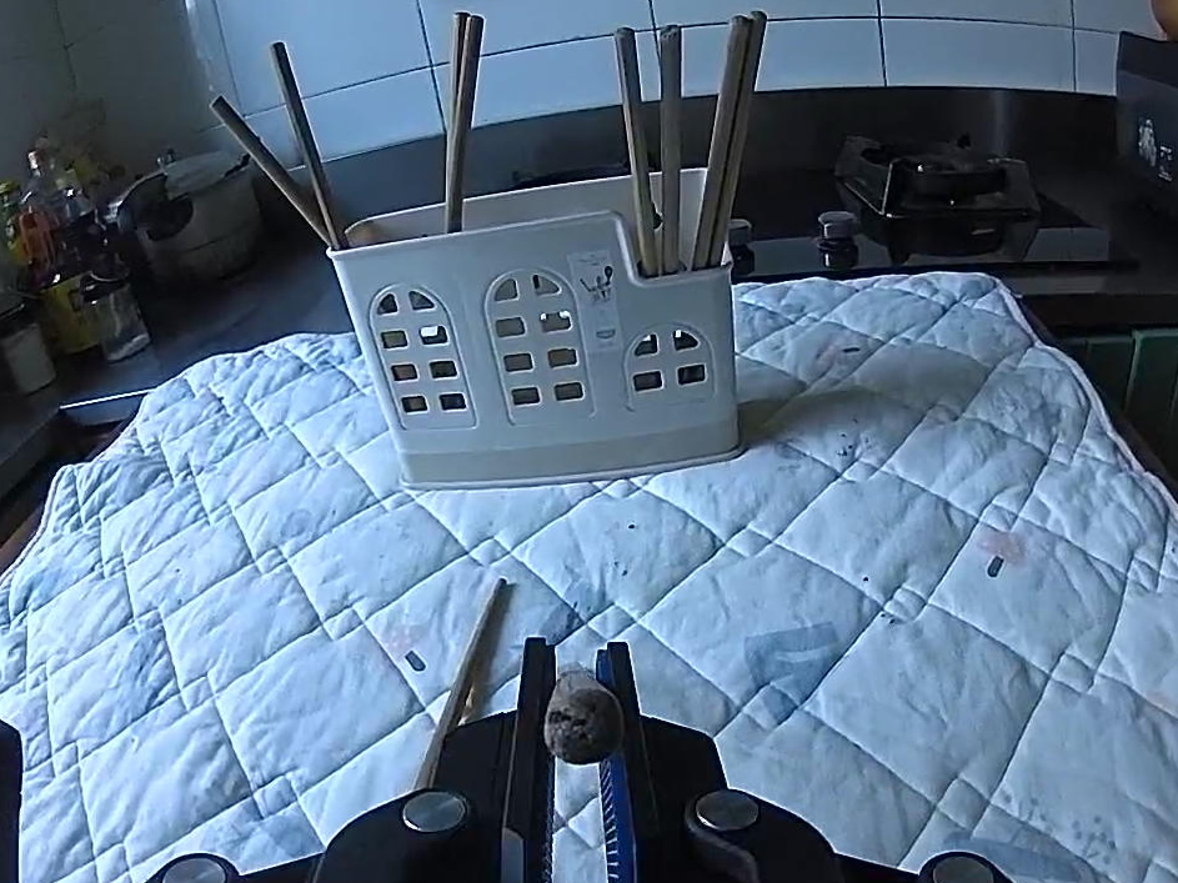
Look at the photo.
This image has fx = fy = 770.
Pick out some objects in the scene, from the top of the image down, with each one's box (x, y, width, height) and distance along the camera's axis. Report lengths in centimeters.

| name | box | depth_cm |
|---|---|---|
| black gas stove | [730, 137, 404, 144] | 77.7 |
| white plastic utensil holder | [330, 177, 408, 311] | 37.1 |

